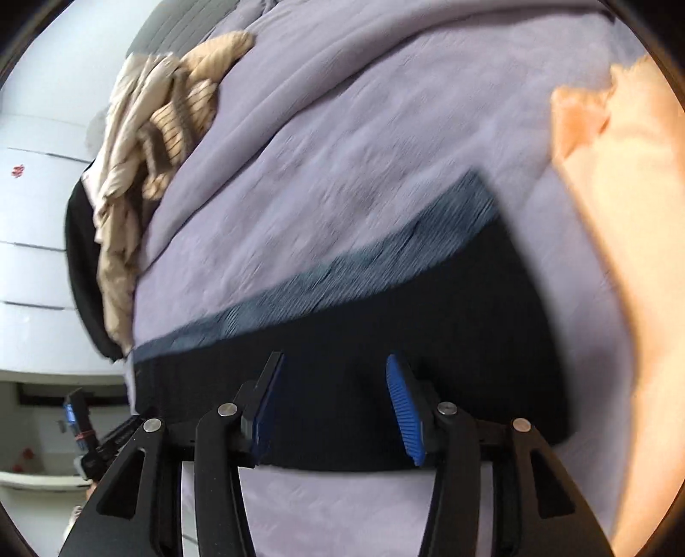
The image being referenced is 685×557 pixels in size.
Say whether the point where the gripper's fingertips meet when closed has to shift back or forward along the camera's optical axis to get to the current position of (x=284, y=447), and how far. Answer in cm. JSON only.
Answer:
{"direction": "forward", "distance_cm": 4.2}

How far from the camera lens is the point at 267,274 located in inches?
8.22

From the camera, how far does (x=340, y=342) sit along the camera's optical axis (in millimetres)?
158

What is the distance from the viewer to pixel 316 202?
17.7cm

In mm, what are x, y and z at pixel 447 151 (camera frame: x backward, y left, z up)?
(-124, -64, 80)

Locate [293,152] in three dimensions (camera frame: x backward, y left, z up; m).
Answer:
(-0.195, 0.036, 0.117)

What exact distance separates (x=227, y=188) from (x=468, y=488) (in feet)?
1.023

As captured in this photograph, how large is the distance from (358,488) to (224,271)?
0.228m

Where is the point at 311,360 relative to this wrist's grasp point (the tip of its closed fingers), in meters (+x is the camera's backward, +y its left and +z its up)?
(-0.040, 0.017, -0.008)

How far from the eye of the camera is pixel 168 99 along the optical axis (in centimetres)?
33.5

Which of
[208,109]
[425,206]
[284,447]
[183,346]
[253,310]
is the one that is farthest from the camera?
[208,109]

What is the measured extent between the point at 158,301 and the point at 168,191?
0.208 m

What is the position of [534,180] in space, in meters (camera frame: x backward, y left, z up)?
(-0.095, -0.101, 0.057)

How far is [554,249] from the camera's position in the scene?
0.090 meters

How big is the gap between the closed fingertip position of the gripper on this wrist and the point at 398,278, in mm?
56

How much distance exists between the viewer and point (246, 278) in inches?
8.98

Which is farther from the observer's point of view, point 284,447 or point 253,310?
point 253,310

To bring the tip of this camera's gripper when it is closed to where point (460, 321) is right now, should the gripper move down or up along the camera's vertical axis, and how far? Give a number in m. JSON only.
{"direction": "up", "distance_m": 0.023}

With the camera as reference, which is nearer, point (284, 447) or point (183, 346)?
point (284, 447)

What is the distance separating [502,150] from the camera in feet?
0.344

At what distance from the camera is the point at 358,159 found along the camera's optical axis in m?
0.156

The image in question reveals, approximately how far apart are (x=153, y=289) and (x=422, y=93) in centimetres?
52.8

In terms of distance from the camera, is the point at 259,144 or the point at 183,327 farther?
the point at 183,327

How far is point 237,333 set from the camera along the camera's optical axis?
0.227 meters

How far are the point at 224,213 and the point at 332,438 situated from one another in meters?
0.236

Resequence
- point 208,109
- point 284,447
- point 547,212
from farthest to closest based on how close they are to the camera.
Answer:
point 208,109 > point 284,447 > point 547,212

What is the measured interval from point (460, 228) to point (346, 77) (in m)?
0.168
